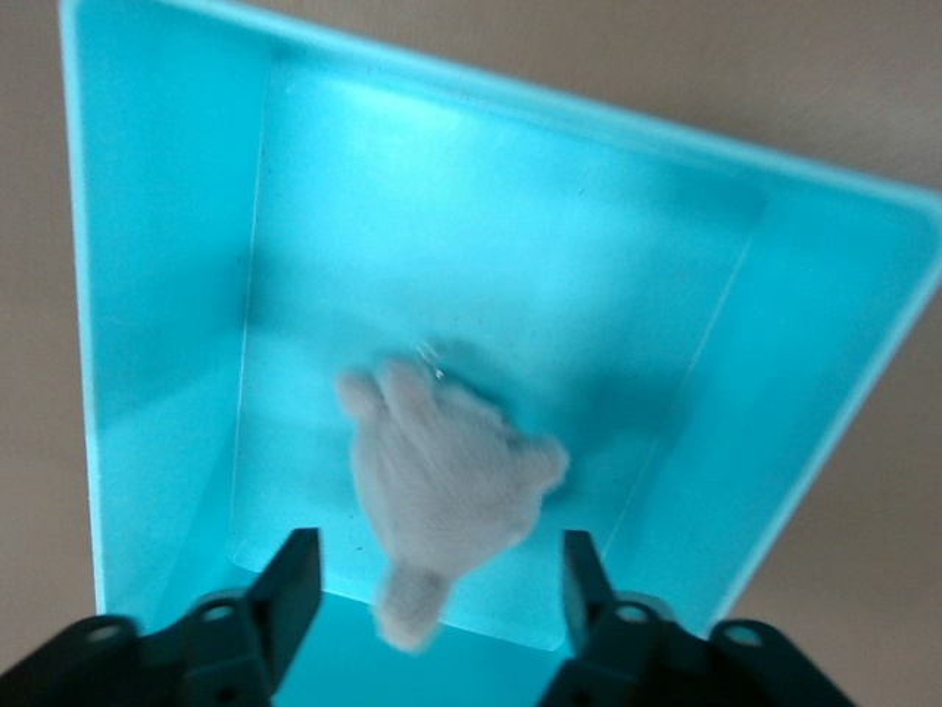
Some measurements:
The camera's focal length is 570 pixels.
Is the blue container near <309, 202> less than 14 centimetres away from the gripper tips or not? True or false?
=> false
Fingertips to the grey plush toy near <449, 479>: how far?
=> The gap is 3.0 inches.
